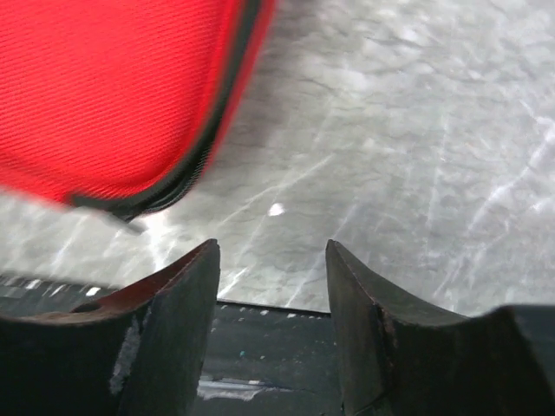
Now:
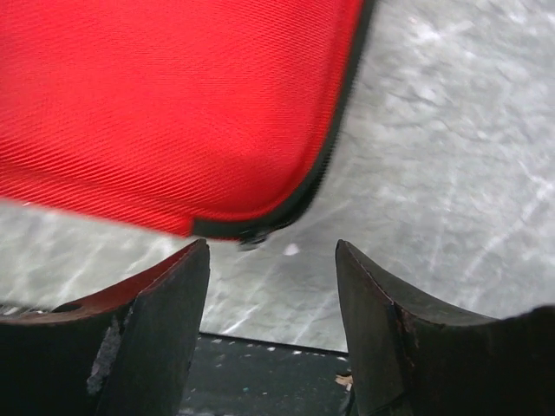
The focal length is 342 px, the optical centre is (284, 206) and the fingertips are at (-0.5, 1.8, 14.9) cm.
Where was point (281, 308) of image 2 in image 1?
[270, 271]
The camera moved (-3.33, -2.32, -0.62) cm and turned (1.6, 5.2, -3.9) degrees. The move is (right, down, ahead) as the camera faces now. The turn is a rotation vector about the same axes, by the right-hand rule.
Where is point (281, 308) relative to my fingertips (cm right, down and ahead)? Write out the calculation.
Match in image 1: (270, 271)
Lens distortion: small
Corrected for the turn = (270, 271) rotated by (-1.6, -5.2, 3.9) degrees = (234, 279)
Shift in x = 234 - 281 = -47 px
Pixels from centre = 234 - 284 = -50 px
Depth = (focal length * move right - pixels from centre * move ahead) / shift = (342 * (-3.33) - (-50) * (-0.62)) / (-47) = (-1138.86 - 31) / (-47) = -1169.86 / (-47) = 24.9 cm
Right of the camera = (x - centre x) * depth / focal length = (281 - 284) * 24.9 / 342 = -0.2 cm
Down from the camera = (y - centre y) * depth / focal length = (308 - 206) * 24.9 / 342 = 7.4 cm
Offset = (right, down, depth) - fingertips = (-0.2, 7.4, 24.9) - (-0.5, 1.8, 14.9) = (0.3, 5.6, 10.0) cm
Between the fingers? no
